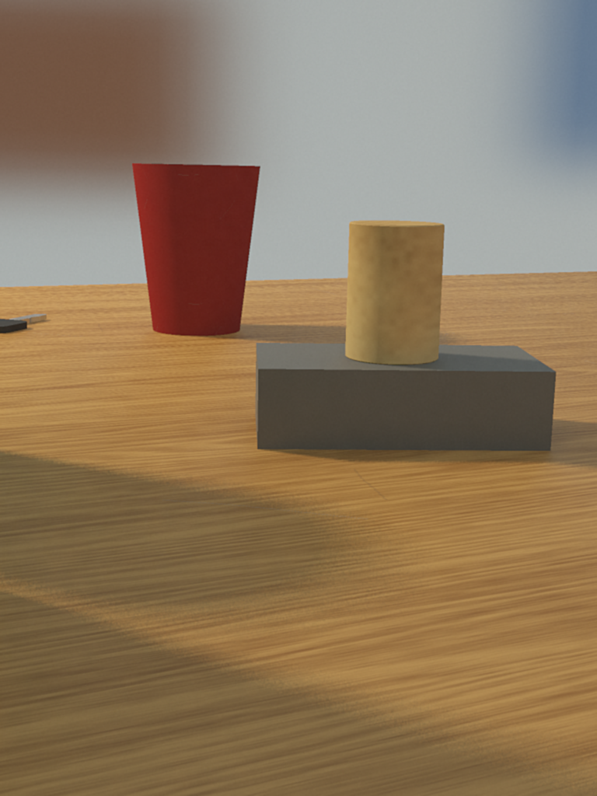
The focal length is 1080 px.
Give the depth of the cup @ (196, 243) relative to the camera.
=> 53.5 cm
i need the depth for the spot at (568, 479)
=> 31.0 cm
Depth estimate for the cylinder @ (394, 291), please.
=> 33.5 cm
For the log: distance between the cup @ (196, 243) and the cylinder @ (394, 291)?
=> 22.0 cm
Estimate depth: the spot at (405, 495).
=> 29.2 cm
how much deeper in the frame is the spot at (158, 242) than the spot at (113, 368)
=> 8.0 cm
